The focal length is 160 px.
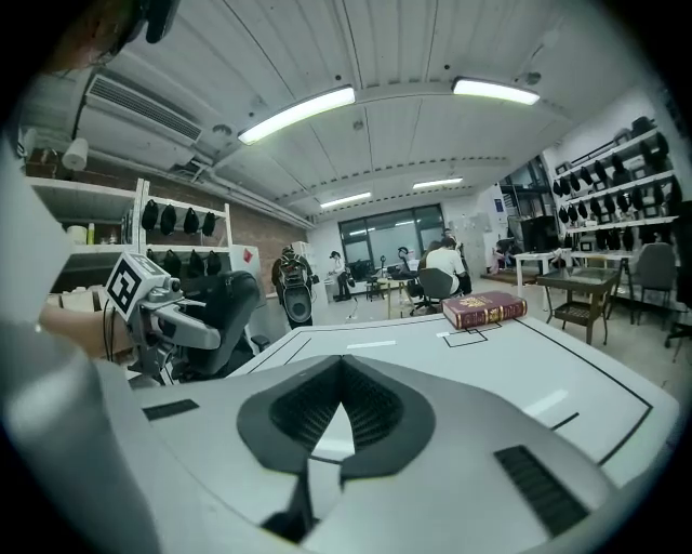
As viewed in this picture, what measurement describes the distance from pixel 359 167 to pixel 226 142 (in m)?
2.335

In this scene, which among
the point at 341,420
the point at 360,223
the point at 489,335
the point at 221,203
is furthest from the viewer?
the point at 360,223

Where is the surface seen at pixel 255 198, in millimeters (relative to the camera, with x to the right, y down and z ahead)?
(-1614, -1356, 2523)

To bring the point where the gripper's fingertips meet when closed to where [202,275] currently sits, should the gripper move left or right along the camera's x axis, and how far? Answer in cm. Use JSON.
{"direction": "left", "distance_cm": 130.4}

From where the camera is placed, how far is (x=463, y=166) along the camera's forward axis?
2713 millimetres

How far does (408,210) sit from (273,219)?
3638 mm

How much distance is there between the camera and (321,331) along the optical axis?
584 mm

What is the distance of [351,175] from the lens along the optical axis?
10.416 ft

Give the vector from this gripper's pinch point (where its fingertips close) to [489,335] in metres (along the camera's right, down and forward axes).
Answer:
(0.348, 0.093, 0.198)

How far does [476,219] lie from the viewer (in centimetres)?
396.6

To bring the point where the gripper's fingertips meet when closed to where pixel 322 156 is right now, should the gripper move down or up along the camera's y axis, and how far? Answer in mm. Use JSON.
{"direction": "up", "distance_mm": 2048}

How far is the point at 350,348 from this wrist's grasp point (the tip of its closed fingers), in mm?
346

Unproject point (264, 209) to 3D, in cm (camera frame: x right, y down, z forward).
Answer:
(-169.2, -134.8, 301.5)

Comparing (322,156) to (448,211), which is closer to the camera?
(322,156)

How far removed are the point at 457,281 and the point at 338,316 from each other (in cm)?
223.1

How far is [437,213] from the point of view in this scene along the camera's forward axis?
13.957 feet

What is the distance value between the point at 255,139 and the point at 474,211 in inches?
219.53

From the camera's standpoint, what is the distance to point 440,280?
6.005 feet

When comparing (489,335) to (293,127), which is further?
(293,127)

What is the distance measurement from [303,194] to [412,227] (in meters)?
3.035

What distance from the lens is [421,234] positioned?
4342 mm

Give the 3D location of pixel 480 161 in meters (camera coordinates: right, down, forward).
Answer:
(3.012, -2.550, 2.607)

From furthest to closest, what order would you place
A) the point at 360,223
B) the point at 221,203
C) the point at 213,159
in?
1. the point at 360,223
2. the point at 221,203
3. the point at 213,159

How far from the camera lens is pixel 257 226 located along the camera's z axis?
10.038 ft

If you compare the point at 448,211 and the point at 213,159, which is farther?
the point at 448,211

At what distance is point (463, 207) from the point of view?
4120 mm

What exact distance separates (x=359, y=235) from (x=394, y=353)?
4346 millimetres
